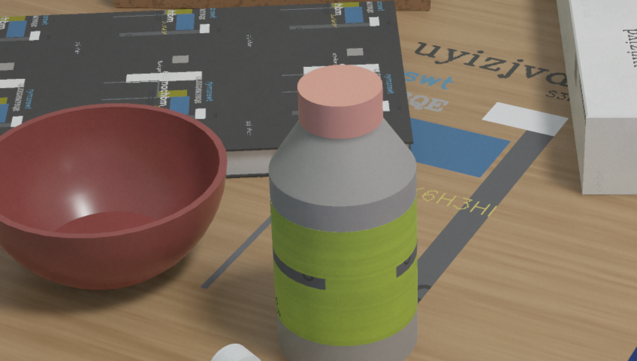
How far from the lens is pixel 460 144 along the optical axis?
0.853m

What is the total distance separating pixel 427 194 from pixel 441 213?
0.64 inches

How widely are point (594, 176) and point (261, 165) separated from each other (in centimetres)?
14.3

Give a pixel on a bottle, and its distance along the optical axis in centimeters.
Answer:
(344, 225), 67.8 centimeters

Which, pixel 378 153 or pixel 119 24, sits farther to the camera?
pixel 119 24

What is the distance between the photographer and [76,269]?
73.4 centimetres

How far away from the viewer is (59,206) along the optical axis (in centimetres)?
80.3

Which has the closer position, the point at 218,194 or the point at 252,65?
the point at 218,194

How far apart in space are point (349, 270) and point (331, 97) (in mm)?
64

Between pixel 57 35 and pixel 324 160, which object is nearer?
pixel 324 160

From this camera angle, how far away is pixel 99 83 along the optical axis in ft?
2.891

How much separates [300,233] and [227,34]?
0.251m

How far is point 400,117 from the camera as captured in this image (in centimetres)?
84.6

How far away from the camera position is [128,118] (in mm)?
806

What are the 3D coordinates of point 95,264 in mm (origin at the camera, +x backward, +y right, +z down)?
(-731, -85, 32)

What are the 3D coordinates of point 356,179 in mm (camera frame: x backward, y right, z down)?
(-674, 13, 0)

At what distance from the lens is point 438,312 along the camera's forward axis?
2.451 feet

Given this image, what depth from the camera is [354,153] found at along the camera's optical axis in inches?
26.55
